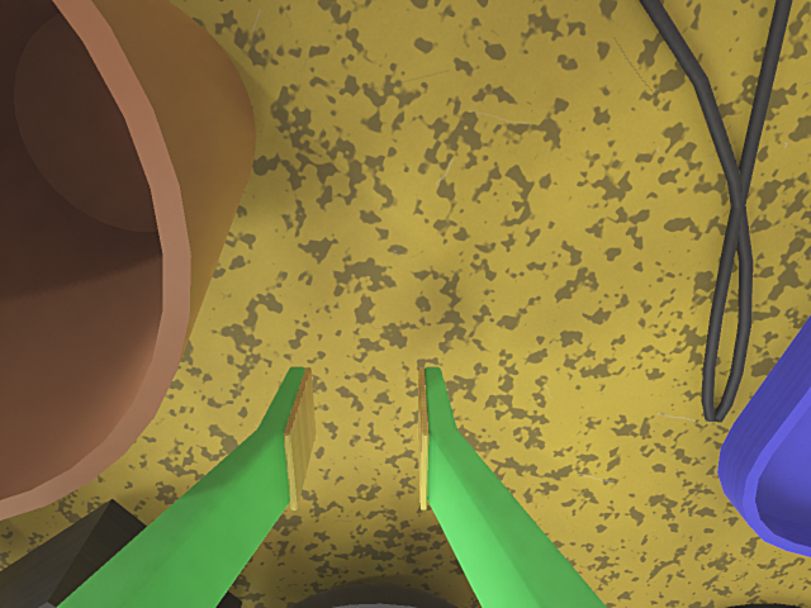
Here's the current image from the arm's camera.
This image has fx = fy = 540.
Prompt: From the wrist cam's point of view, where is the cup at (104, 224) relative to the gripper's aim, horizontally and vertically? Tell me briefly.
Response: About 2.7 in left and 1.7 in up.

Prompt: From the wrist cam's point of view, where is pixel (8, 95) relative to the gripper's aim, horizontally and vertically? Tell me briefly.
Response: About 3.3 in left and 3.0 in up.

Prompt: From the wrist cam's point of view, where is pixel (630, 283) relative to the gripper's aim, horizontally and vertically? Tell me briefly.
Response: About 3.0 in right and 0.9 in up.

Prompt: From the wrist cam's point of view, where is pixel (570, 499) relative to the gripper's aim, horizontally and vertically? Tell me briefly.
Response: About 2.8 in right and 2.4 in down.

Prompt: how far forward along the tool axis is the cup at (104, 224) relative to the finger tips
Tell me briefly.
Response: About 0.7 in.

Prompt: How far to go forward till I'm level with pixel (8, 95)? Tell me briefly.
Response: Something like 0.6 in.

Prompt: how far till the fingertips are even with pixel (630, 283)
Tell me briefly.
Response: 1.0 in forward.

